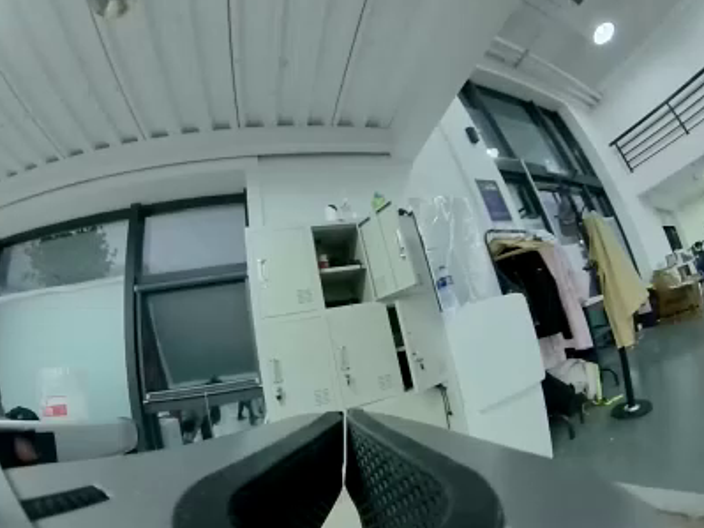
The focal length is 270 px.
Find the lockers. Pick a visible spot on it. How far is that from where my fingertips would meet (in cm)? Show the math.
Where the fingertips would meet: at (327, 407), depth ≈ 10.7 cm
Lockers: at (344, 318), depth ≈ 119.5 cm
Ahead = object depth − fingertip depth = 119.5 − 10.7 = 108.8 cm
Right of the fingertips ≈ 1.2 cm
Down from the fingertips ≈ 11.2 cm
Straight-line distance = √(ahead² + right² + down²) = √(108.8² + 1.2² + 11.2²) = 109.4 cm
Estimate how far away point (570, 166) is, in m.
3.587
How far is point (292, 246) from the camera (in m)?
1.249
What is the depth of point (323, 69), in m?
1.470
